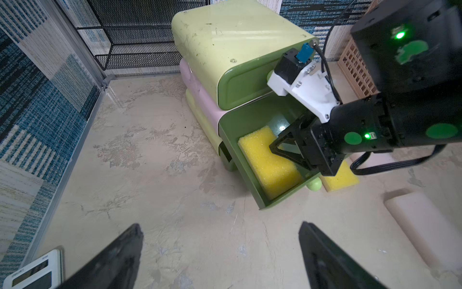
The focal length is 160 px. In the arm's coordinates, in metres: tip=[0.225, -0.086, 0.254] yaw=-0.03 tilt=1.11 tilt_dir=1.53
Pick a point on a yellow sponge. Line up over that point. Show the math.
Yellow sponge: at (262, 162)
Going straight down, the gripper lands at: (221, 257)
Gap right in the picture ≈ 0.070 m
Gap up in the picture ≈ 0.125 m
Picture right, in the arm's axes = (cos(yaw), sin(yaw)) = (cos(-0.03), sin(-0.03)) = (1.000, -0.030)
Picture up, in the arm's axes = (-sin(yaw), cos(yaw)) = (0.030, 1.000)
Move = gap right × picture right + gap up × picture up = 0.070 × (1.000, -0.030) + 0.125 × (0.030, 1.000) = (0.074, 0.123) m
Target = tip + move = (0.225, -0.086) + (0.074, 0.123) = (0.299, 0.037) m
Distance to move = √(0.074² + 0.123²) = 0.144 m
Lined up to begin with (within 0.02 m)? 0.144 ≥ 0.02, so no
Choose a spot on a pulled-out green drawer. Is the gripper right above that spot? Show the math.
Pulled-out green drawer: at (283, 197)
Going straight down, the gripper lands at: (221, 257)
Gap right in the picture ≈ 0.087 m
Gap up in the picture ≈ 0.062 m
Picture right, in the arm's axes = (cos(yaw), sin(yaw)) = (cos(-0.03), sin(-0.03)) = (1.000, -0.030)
Picture up, in the arm's axes = (-sin(yaw), cos(yaw)) = (0.030, 1.000)
Move = gap right × picture right + gap up × picture up = 0.087 × (1.000, -0.030) + 0.062 × (0.030, 1.000) = (0.089, 0.059) m
Target = tip + move = (0.225, -0.086) + (0.089, 0.059) = (0.314, -0.027) m
Distance to move = √(0.089² + 0.059²) = 0.107 m
Lined up (within 0.02 m)? 0.107 ≥ 0.02, so no
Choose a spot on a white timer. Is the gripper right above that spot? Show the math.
White timer: at (35, 272)
Going straight down, the gripper lands at: (221, 257)
Gap right in the picture ≈ -0.311 m
Gap up in the picture ≈ -0.021 m
Picture right, in the arm's axes = (cos(yaw), sin(yaw)) = (cos(-0.03), sin(-0.03)) = (1.000, -0.030)
Picture up, in the arm's axes = (-sin(yaw), cos(yaw)) = (0.030, 1.000)
Move = gap right × picture right + gap up × picture up = -0.311 × (1.000, -0.030) + (-0.021) × (0.030, 1.000) = (-0.312, -0.012) m
Target = tip + move = (0.225, -0.086) + (-0.312, -0.012) = (-0.087, -0.098) m
Distance to move = √((-0.312)² + (-0.012)²) = 0.312 m
Lined up (within 0.02 m)? 0.312 ≥ 0.02, so no
